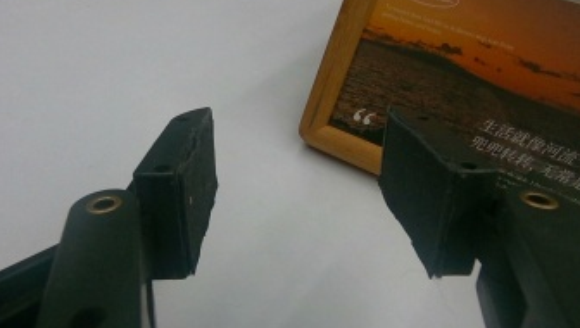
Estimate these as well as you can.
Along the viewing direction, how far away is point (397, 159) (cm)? 10.0
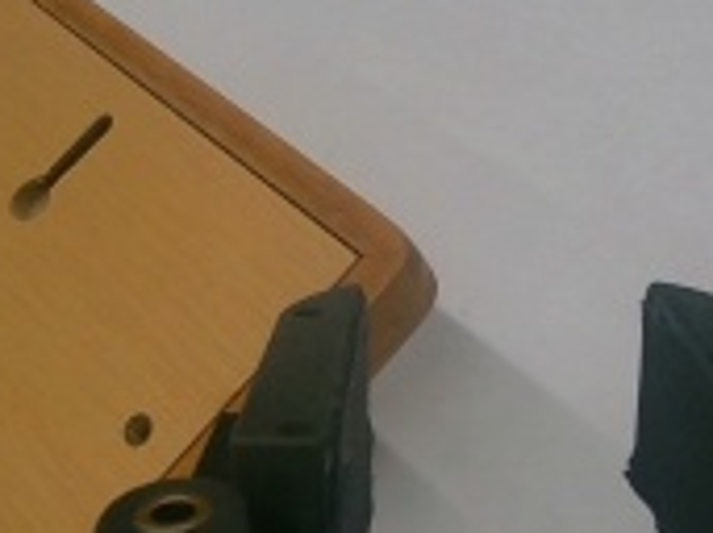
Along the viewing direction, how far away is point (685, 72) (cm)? 28.1
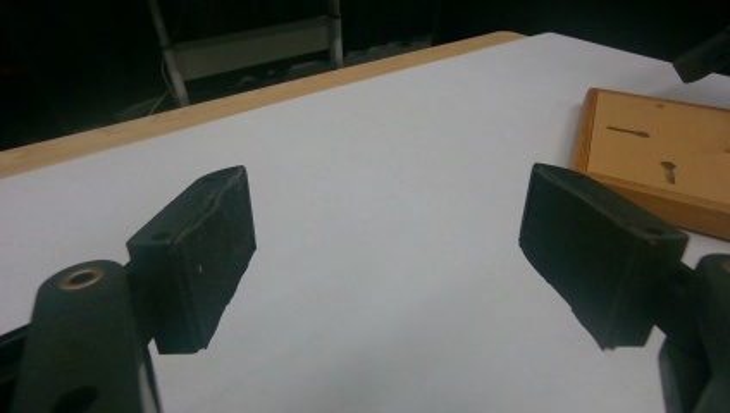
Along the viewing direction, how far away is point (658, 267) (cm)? 7.1
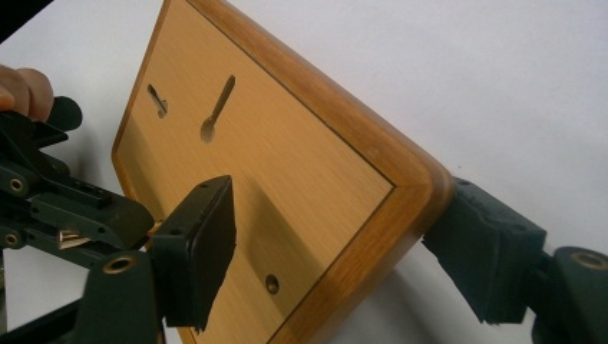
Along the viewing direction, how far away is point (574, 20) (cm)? 15.6
